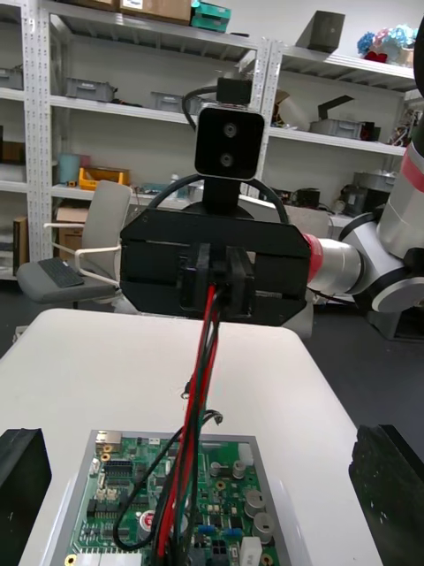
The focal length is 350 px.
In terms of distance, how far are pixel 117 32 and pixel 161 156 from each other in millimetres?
826

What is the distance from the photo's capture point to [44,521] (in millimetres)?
433

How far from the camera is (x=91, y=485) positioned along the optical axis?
1.077ft

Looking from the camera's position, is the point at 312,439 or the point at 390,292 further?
the point at 312,439

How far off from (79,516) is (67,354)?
0.522 meters

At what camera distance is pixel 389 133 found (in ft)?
9.472

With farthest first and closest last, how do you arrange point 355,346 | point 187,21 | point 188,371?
point 355,346 → point 187,21 → point 188,371

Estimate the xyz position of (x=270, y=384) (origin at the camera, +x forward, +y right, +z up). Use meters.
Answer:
(0.774, 0.138, -0.230)

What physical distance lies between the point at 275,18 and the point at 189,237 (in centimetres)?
291.2

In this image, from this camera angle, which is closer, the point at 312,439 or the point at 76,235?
the point at 312,439

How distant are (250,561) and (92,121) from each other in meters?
2.850

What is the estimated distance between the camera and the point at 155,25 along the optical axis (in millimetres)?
2078

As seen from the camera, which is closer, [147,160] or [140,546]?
[140,546]

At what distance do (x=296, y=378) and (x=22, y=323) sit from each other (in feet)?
6.182

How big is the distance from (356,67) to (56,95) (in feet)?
6.489

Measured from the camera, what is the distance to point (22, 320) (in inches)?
84.40

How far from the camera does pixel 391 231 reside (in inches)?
15.13

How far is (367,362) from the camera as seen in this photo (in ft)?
7.581

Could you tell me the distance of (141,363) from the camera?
0.786m

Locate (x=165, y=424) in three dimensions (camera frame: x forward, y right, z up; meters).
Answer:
(0.615, -0.077, -0.255)

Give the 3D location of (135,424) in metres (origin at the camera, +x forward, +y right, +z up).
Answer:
(0.606, -0.129, -0.252)

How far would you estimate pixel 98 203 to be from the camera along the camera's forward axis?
197.3 cm

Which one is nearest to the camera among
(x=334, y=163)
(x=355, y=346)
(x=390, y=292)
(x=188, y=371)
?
(x=390, y=292)
